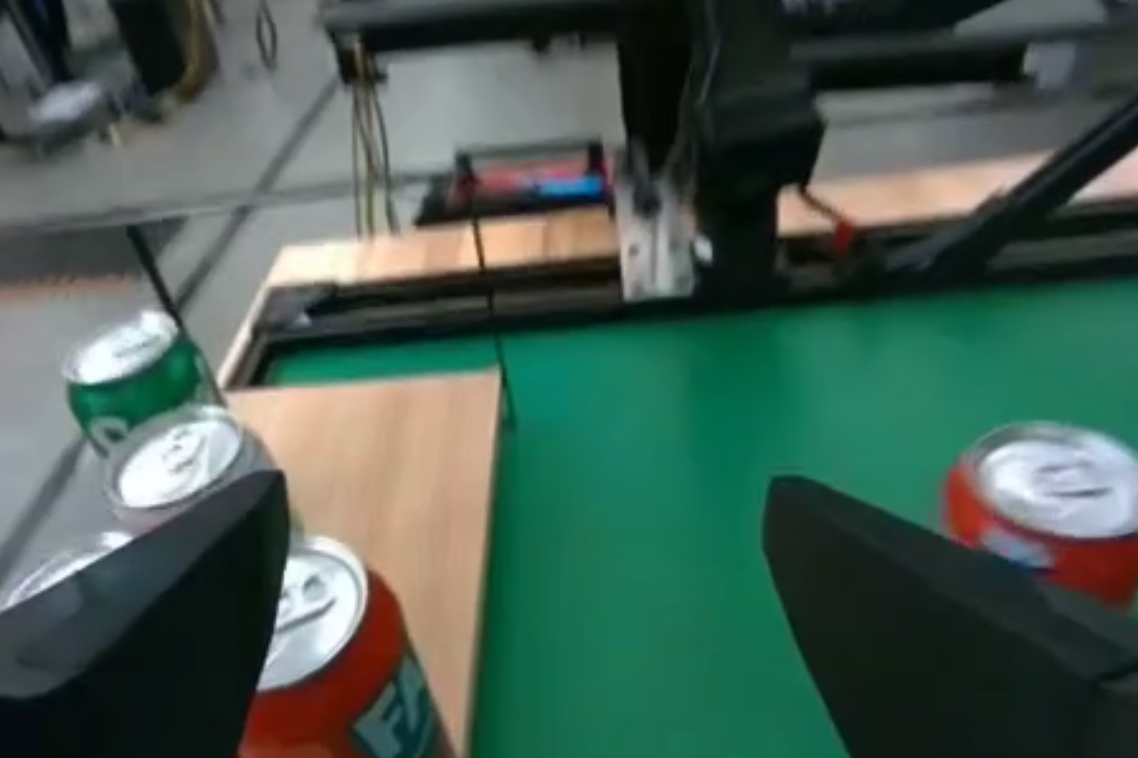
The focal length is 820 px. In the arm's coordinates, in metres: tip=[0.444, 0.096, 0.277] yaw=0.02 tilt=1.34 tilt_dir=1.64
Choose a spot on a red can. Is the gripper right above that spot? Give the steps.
Red can: pixel (1058, 500)
Spot straight below the gripper: below the picture
Offset right in the picture: about 0.164 m
Offset up in the picture: about 0.122 m
Picture right, in the arm's axes = (cos(yaw), sin(yaw)) = (cos(0.02), sin(0.02)) = (1.000, 0.020)
Picture up, in the arm's axes = (-sin(yaw), cos(yaw)) = (-0.020, 1.000)
Move = offset right * picture right + offset up * picture up = 0.164 * (1.000, 0.020) + 0.122 * (-0.020, 1.000) = (0.162, 0.125) m
Target = tip + move = (0.444, 0.096) + (0.162, 0.125) = (0.606, 0.221) m
Distance to move = sqrt(0.162^2 + 0.125^2) = 0.205 m
Lined up (within 0.02 m)? 0.205 >= 0.02, so no
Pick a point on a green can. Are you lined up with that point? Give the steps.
Green can: pixel (133, 371)
Spot straight below the gripper: below the picture
Offset right in the picture: about -0.177 m
Offset up in the picture: about 0.222 m
Picture right, in the arm's axes = (cos(yaw), sin(yaw)) = (cos(0.02), sin(0.02)) = (1.000, 0.020)
Picture up, in the arm's axes = (-sin(yaw), cos(yaw)) = (-0.020, 1.000)
Move = offset right * picture right + offset up * picture up = -0.177 * (1.000, 0.020) + 0.222 * (-0.020, 1.000) = (-0.181, 0.218) m
Target = tip + move = (0.444, 0.096) + (-0.181, 0.218) = (0.263, 0.314) m
Distance to move = sqrt((-0.181)^2 + 0.218^2) = 0.283 m
Lined up (within 0.02 m)? 0.283 >= 0.02, so no
